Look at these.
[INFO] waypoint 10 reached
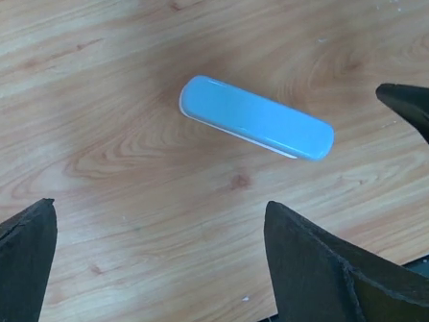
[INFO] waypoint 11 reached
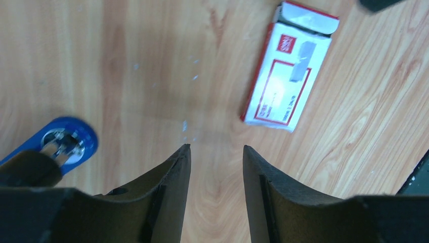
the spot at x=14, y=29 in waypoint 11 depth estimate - 132 millimeters
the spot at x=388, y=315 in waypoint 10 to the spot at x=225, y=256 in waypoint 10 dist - 266 millimeters
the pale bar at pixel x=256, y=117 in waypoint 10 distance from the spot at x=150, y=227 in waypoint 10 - 118 millimeters
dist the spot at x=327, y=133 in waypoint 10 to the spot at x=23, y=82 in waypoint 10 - 216 millimeters
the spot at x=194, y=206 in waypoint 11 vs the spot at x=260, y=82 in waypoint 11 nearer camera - The spot at x=260, y=82 in waypoint 11
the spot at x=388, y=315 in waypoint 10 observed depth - 74 millimeters
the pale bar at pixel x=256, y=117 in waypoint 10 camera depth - 277 millimeters
